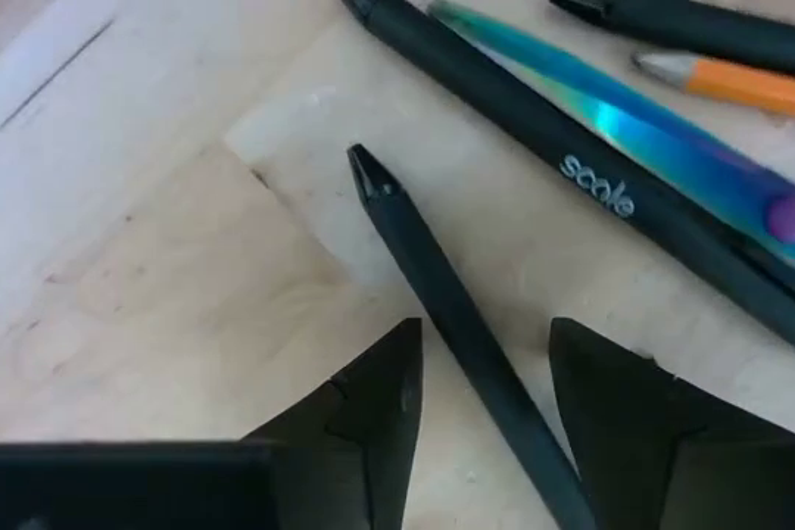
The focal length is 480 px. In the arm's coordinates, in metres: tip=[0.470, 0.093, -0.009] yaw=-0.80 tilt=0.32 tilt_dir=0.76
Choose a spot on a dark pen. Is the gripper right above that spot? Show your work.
Dark pen: pixel (423, 273)
Spot straight below the gripper: (497, 347)
Gap right in the picture ≈ -0.016 m
Gap up in the picture ≈ 0.017 m
Picture right, in the arm's axes = (cos(yaw), sin(yaw)) = (cos(-0.80), sin(-0.80)) = (0.697, -0.717)
Picture up, in the arm's axes = (-sin(yaw), cos(yaw)) = (0.717, 0.697)
Move = gap right × picture right + gap up × picture up = -0.016 × (0.697, -0.717) + 0.017 × (0.717, 0.697) = (0.001, 0.023) m
Goal = tip + move = (0.470, 0.093) + (0.001, 0.023) = (0.471, 0.116) m
Length of the move = √(0.001² + 0.023²) = 0.023 m
Lined up (within 0.02 m)? 0.023 ≥ 0.02, so no
